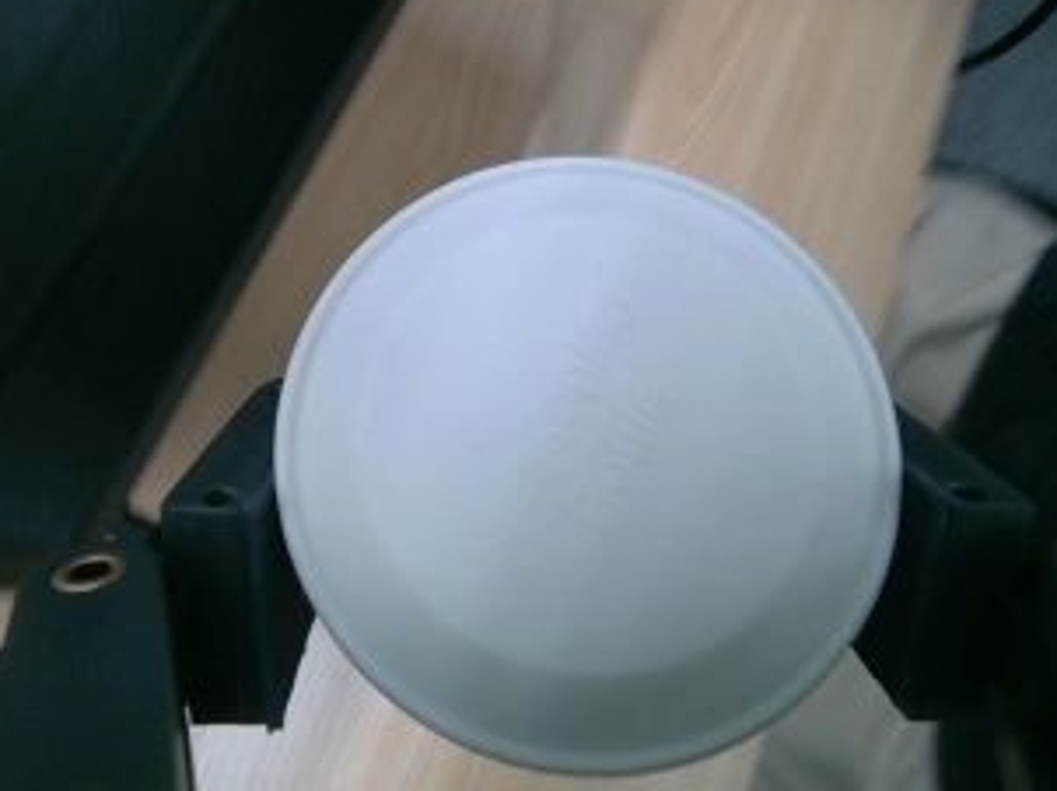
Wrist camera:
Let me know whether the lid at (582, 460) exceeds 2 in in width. yes
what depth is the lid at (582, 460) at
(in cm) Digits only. 8.1
